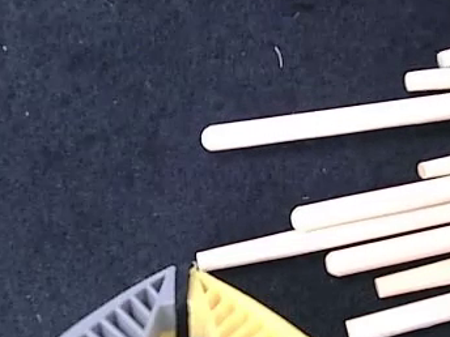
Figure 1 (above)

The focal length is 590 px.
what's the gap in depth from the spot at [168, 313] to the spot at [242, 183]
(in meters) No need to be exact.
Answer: about 0.02 metres
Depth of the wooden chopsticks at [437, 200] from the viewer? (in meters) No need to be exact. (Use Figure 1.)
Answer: about 0.13 metres
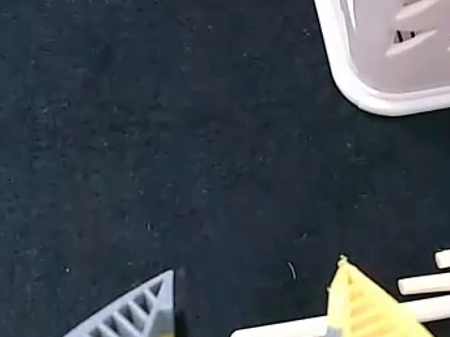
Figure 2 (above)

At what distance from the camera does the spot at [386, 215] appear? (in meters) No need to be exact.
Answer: about 0.17 metres
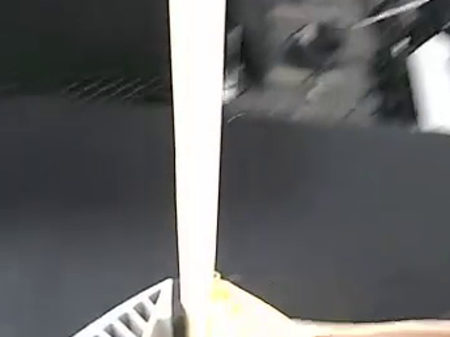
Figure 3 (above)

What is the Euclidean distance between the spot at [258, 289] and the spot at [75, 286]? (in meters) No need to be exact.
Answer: about 0.12 metres
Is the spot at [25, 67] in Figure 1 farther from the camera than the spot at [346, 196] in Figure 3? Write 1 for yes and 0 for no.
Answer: 0
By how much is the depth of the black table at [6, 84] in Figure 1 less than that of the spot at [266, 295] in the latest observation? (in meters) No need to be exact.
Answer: 0.27 metres
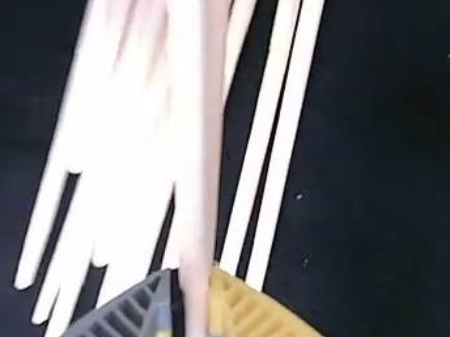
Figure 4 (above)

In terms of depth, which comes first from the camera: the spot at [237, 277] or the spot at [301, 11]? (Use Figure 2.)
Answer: the spot at [237, 277]
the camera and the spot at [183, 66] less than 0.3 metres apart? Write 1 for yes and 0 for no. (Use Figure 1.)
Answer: 1
